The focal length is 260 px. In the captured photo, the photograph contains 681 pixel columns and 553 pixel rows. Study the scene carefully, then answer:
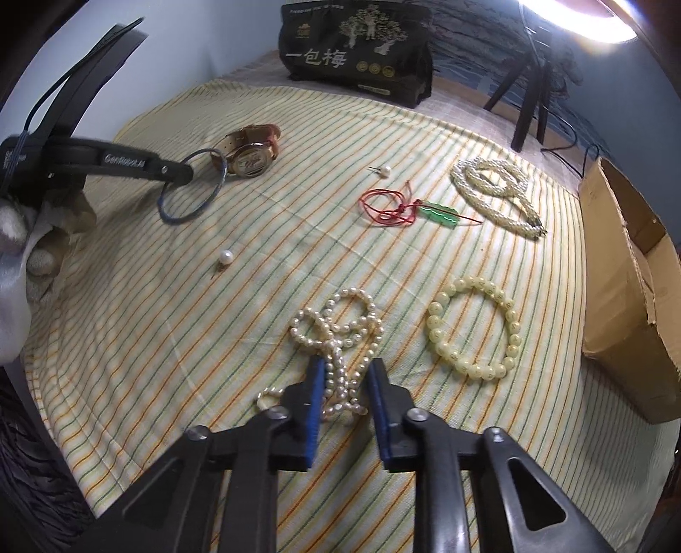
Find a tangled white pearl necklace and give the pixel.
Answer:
(336, 327)

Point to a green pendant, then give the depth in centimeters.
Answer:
[440, 214], 16.8 centimeters

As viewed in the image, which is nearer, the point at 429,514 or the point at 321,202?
the point at 429,514

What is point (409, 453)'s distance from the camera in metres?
0.064

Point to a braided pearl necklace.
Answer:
[493, 187]

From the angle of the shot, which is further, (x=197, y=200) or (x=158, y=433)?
(x=197, y=200)

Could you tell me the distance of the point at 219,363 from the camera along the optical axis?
0.122m

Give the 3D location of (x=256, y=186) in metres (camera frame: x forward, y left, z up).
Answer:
(0.180, 0.065, 0.083)

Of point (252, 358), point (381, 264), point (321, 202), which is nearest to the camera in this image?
point (252, 358)

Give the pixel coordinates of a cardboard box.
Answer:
(630, 272)

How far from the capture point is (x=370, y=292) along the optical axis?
0.461ft

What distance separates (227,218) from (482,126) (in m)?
0.329

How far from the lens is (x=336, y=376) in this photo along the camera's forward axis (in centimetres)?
11.9

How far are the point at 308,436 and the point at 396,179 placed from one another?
182 mm

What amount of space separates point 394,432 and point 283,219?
14.1 centimetres

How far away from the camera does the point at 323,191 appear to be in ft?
0.578

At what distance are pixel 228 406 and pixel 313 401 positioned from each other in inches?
2.23

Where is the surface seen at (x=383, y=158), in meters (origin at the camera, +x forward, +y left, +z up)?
(0.197, -0.034, 0.115)

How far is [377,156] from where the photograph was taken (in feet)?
0.650

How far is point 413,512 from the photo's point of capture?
9.0 centimetres

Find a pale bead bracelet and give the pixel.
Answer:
[472, 332]

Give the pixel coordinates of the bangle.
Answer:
[213,195]

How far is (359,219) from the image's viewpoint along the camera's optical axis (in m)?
0.163
